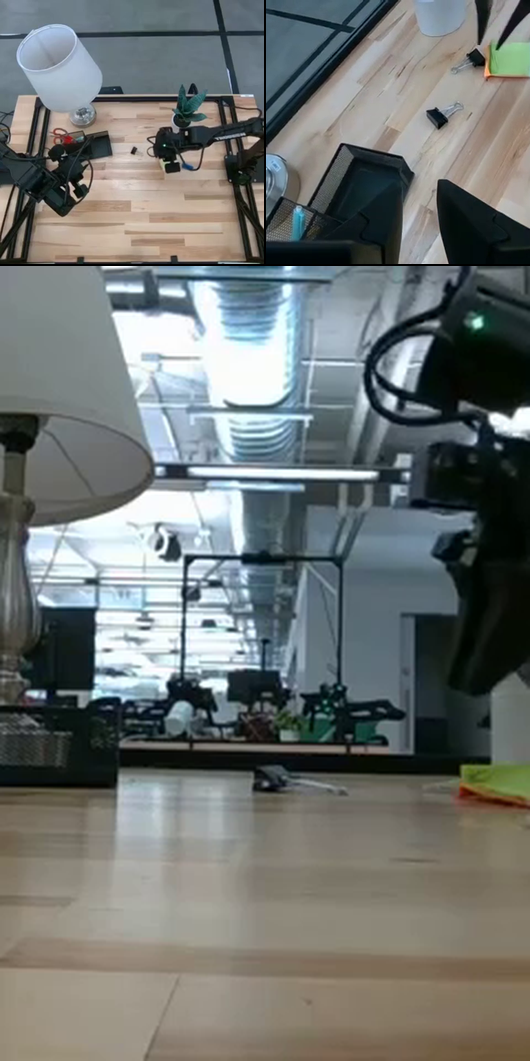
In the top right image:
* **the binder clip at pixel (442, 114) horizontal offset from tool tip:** Right: 6cm.
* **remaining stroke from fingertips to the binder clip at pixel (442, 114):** 30cm.
